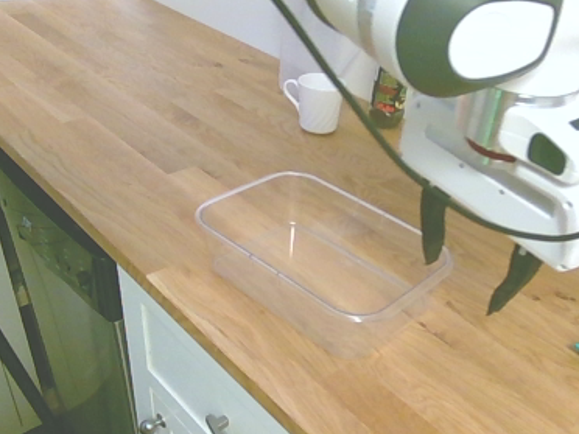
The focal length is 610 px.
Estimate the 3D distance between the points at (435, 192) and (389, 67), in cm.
20.0
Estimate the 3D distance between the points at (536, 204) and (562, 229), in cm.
2.8
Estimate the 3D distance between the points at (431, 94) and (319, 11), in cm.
12.5
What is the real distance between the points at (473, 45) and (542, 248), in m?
0.190
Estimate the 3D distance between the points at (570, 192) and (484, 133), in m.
0.075
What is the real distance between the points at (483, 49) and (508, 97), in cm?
8.2
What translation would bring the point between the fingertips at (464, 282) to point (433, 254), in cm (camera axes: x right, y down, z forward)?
-2.8, -2.8, 1.3
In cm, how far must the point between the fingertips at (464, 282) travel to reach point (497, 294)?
5.1
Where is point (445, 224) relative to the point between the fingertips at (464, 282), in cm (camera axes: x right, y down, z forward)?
-2.0, -5.6, -0.6
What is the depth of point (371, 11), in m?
0.366
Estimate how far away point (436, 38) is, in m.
0.339
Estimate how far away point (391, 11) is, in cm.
34.8
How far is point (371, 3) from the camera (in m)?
0.364
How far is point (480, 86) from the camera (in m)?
0.364
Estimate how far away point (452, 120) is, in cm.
50.2
